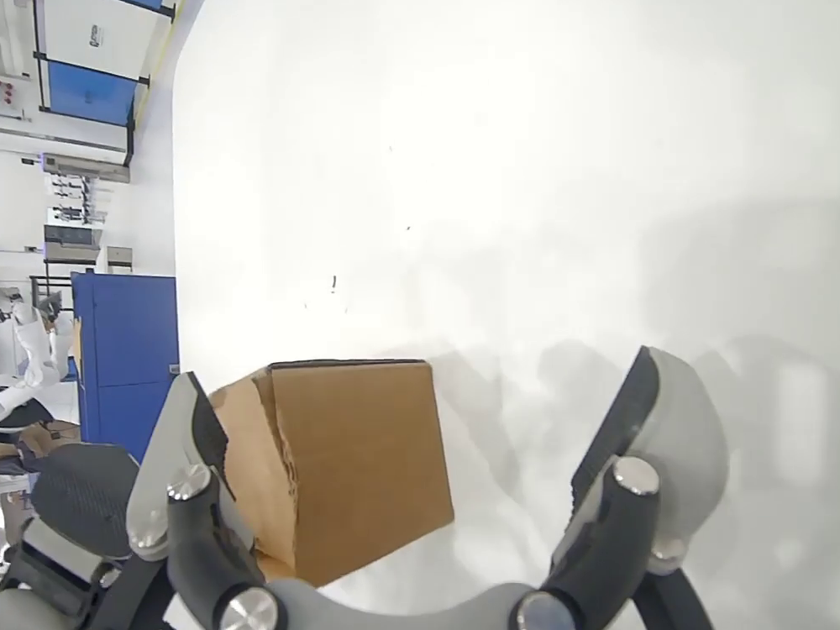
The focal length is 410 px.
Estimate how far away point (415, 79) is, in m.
0.199
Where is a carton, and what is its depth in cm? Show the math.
Pixel: (354, 460)
Edge pixels: (318, 360), (350, 573)
Span in pixels = sqrt((350 - 318)^2 + (573 - 360)^2) = 215 px
Actual span: about 8.0 cm
Depth = focal length * actual span / span in pixels = 410 * 8.0 / 215 = 15.3 cm
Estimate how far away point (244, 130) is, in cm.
38.3
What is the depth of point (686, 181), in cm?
11.6
